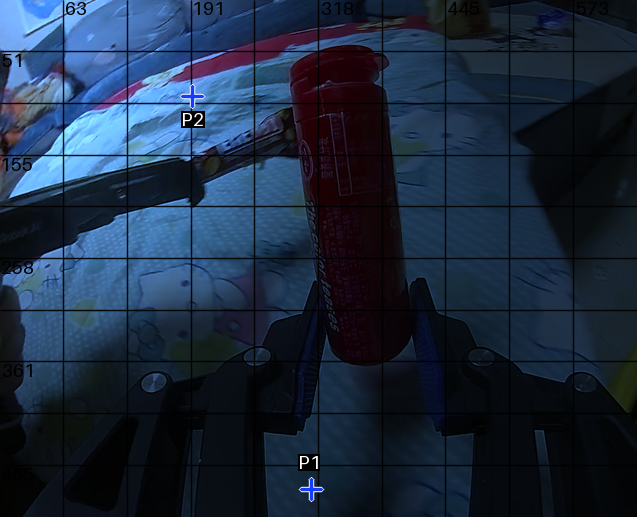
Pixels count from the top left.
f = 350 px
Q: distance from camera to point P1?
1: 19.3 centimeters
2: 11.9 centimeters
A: 2
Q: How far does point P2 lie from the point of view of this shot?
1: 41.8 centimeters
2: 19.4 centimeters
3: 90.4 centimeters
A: 1
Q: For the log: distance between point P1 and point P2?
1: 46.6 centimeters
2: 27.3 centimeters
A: 1
